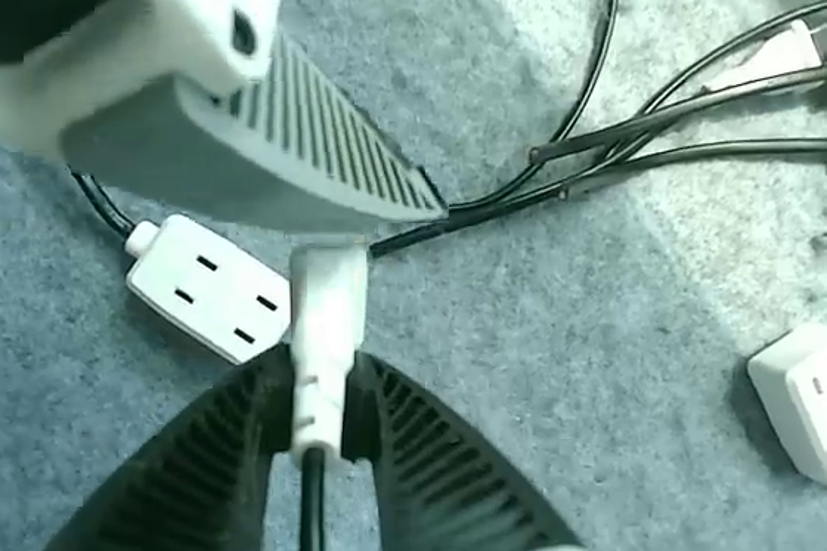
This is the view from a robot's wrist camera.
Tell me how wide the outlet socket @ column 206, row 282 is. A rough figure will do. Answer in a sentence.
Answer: The outlet socket @ column 206, row 282 is roughly 3 cm across.
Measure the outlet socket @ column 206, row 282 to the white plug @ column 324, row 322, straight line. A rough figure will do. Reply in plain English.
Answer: Straight-line distance, the outlet socket @ column 206, row 282 to the white plug @ column 324, row 322: 9 cm.
